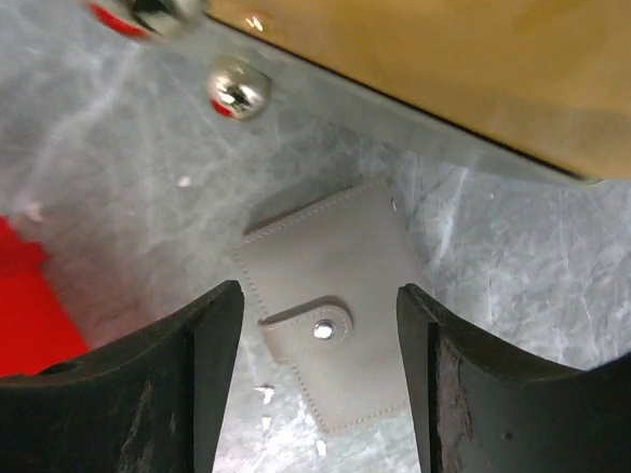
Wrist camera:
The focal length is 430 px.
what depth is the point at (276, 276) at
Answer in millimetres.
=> Its depth is about 197 millimetres.
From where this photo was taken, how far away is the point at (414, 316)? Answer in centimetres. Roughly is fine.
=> Depth: 11 centimetres.
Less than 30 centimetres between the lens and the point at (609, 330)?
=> yes
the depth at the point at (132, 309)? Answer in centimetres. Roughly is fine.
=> Approximately 22 centimetres.
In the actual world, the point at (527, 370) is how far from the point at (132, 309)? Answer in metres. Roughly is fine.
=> I'd say 0.20 metres.
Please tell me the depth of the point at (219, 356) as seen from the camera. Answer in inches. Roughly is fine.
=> Around 5 inches.
